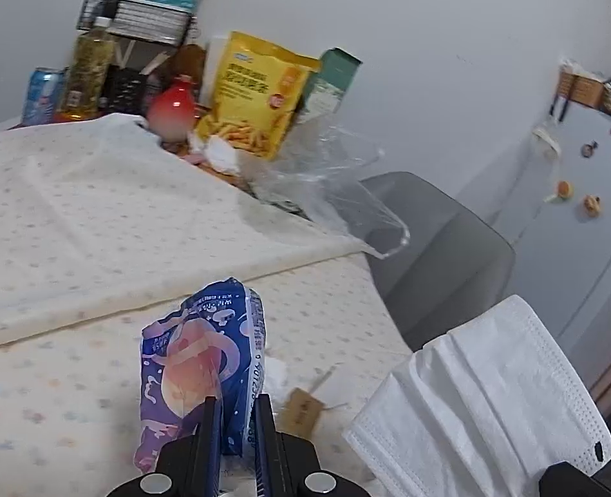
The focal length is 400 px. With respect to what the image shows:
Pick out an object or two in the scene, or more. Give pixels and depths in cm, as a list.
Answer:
- blue wrapper [202,372]: 12.2 cm

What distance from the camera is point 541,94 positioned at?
1151 mm

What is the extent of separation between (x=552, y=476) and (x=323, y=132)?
1.599 feet

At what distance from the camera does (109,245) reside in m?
0.368

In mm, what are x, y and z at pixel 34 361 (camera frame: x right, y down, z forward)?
(-180, 72, 211)

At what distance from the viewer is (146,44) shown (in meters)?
0.783

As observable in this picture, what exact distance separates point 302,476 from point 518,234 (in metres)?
1.301

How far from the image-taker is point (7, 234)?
0.995 ft

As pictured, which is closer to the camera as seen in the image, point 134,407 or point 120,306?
point 134,407

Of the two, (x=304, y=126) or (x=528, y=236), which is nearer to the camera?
(x=304, y=126)

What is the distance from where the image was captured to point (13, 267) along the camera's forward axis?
10.58 inches

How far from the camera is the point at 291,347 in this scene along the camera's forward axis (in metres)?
0.369

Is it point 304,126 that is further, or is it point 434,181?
point 434,181

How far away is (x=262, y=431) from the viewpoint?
0.316ft

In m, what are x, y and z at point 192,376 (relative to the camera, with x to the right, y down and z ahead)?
(-0.037, 0.042, 0.122)

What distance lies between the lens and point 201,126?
0.829m

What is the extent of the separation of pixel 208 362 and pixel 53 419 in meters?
0.147

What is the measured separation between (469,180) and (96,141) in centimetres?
114.6
